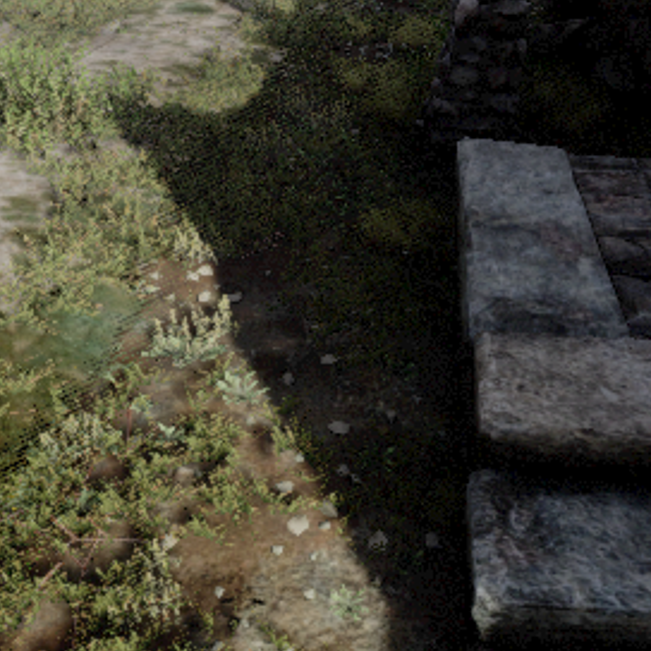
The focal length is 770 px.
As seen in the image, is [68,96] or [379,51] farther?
[379,51]

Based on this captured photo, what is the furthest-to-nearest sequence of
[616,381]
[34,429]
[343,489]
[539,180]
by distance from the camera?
[539,180] → [34,429] → [343,489] → [616,381]

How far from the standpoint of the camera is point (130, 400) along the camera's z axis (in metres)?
4.27

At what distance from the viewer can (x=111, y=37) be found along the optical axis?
9145 millimetres

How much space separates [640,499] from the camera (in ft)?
10.3

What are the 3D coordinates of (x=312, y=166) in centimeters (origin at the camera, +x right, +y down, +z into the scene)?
(-13, -128, 671)

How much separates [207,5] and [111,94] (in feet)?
12.4

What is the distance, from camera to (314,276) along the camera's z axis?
17.6 ft

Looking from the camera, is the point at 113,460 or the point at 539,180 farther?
the point at 539,180

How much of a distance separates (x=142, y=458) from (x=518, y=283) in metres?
2.11

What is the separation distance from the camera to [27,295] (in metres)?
4.75

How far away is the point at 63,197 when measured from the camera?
533cm

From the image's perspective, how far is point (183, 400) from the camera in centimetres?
429

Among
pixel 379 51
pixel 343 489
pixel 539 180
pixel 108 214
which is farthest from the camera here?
pixel 379 51

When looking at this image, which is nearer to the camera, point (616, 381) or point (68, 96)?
point (616, 381)

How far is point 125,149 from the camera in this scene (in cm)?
645

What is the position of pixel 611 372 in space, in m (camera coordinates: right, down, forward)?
(1.24, 0.23, 3.45)

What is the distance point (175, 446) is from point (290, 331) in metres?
1.23

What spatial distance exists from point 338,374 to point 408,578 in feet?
4.89

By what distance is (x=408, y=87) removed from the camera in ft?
27.7

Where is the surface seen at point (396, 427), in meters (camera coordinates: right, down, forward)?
(0.38, 0.58, 4.22)

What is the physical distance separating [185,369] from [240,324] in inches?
22.3

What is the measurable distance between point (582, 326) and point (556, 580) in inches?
57.9
